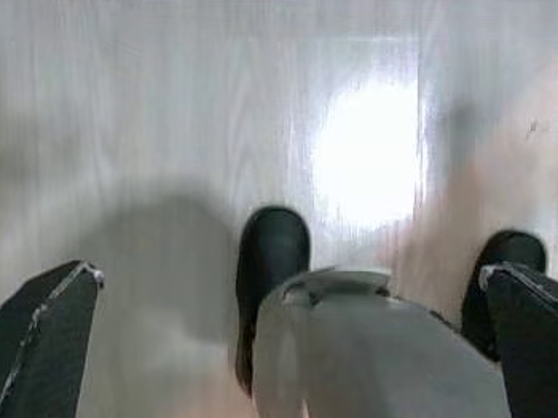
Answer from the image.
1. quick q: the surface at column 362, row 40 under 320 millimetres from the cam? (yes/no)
No.
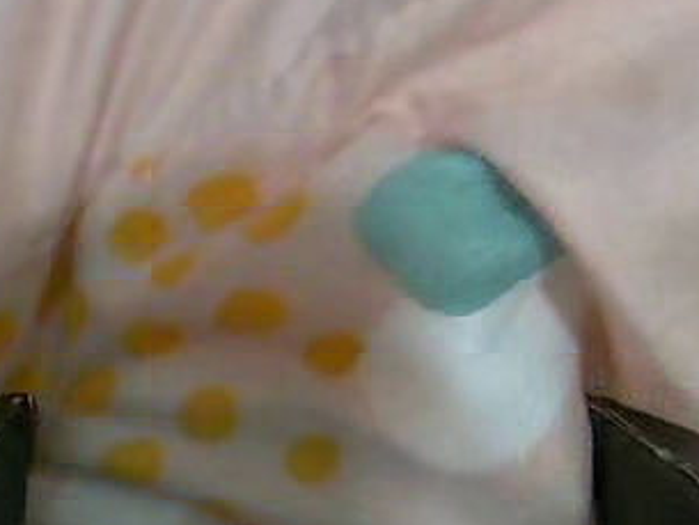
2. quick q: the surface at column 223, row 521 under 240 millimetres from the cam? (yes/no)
Yes.
